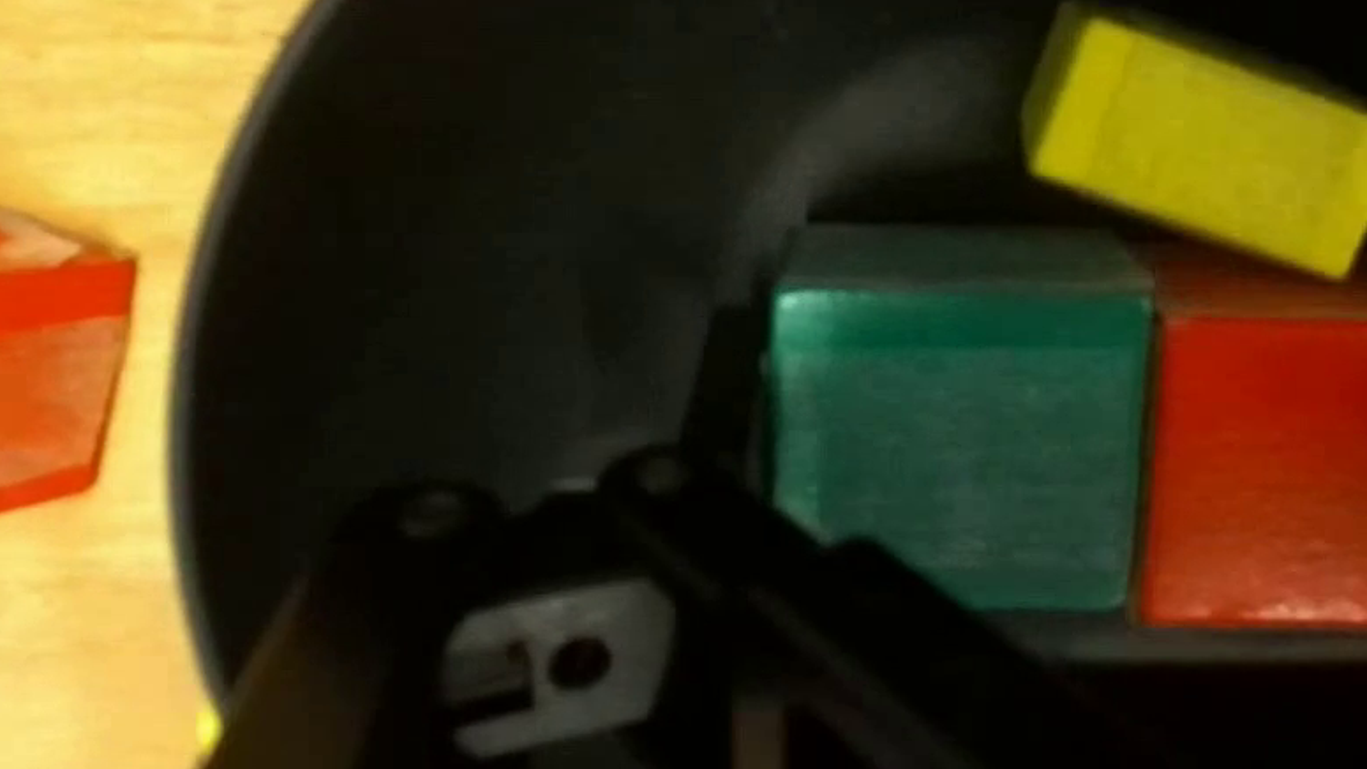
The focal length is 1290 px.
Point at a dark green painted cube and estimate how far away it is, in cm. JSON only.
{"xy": [962, 448], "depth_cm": 14.3}
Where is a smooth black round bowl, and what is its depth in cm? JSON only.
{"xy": [521, 73], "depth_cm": 13.6}
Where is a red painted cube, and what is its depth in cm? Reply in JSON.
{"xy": [1314, 466], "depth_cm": 14.1}
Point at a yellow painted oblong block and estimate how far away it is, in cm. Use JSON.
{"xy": [1225, 149], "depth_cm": 13.5}
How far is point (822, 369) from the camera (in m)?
0.141
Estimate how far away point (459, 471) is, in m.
0.154
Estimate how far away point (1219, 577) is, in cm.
14.5
